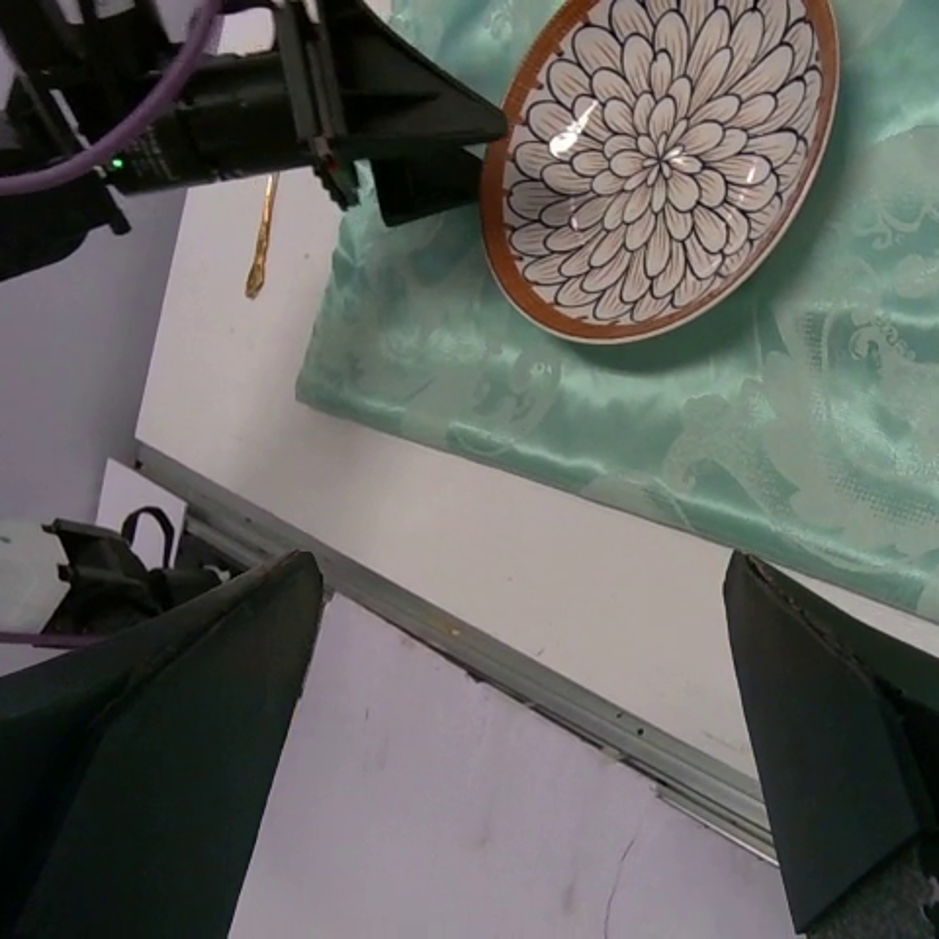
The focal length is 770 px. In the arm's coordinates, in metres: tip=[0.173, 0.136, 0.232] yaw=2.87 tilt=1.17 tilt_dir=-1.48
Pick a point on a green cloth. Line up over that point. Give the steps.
Green cloth: at (926, 415)
Going straight down, the gripper lands at: (873, 584)
Offset right in the picture ≈ 0.025 m
Offset up in the picture ≈ 0.068 m
Picture right, in the arm's axes = (cos(yaw), sin(yaw)) = (cos(2.87), sin(2.87)) = (-0.963, 0.268)
Picture up, in the arm's axes = (-sin(yaw), cos(yaw)) = (-0.268, -0.963)
Move = offset right × picture right + offset up × picture up = 0.025 × (-0.963, 0.268) + 0.068 × (-0.268, -0.963) = (-0.042, -0.059) m
Target = tip + move = (0.173, 0.136) + (-0.042, -0.059) = (0.131, 0.077) m
Distance to move = √((-0.042)² + (-0.059)²) = 0.072 m
Already lined up (within 0.02 m)? 0.072 ≥ 0.02, so no
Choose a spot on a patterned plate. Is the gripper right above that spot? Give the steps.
Patterned plate: at (656, 165)
Going straight down, the gripper lands at: (873, 584)
Offset right in the picture ≈ -0.095 m
Offset up in the picture ≈ 0.217 m
Picture right, in the arm's axes = (cos(yaw), sin(yaw)) = (cos(2.87), sin(2.87)) = (-0.963, 0.268)
Picture up, in the arm's axes = (-sin(yaw), cos(yaw)) = (-0.268, -0.963)
Move = offset right × picture right + offset up × picture up = -0.095 × (-0.963, 0.268) + 0.217 × (-0.268, -0.963) = (0.033, -0.234) m
Target = tip + move = (0.173, 0.136) + (0.033, -0.234) = (0.206, -0.098) m
Distance to move = √(0.033² + (-0.234)²) = 0.236 m
Lined up (within 0.02 m)? 0.236 ≥ 0.02, so no
